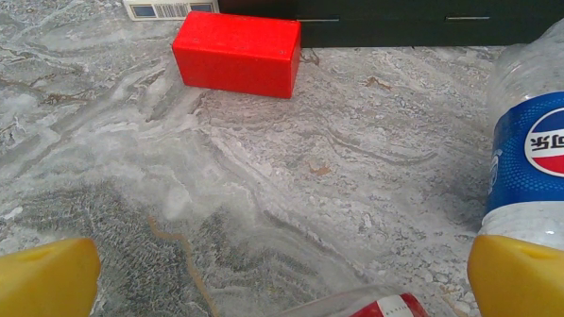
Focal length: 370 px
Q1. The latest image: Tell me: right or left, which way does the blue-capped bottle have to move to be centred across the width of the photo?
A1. left

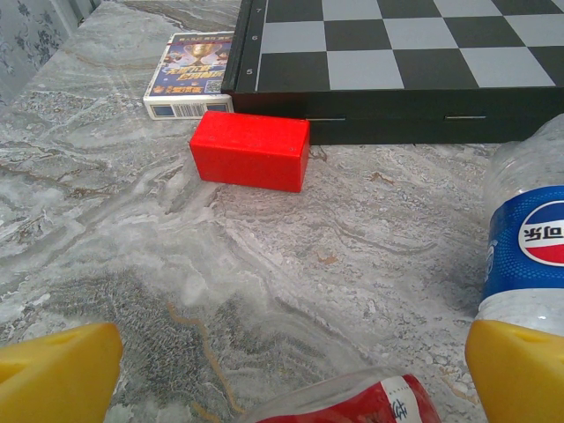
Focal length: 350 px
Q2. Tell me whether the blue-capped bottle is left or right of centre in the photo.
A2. right

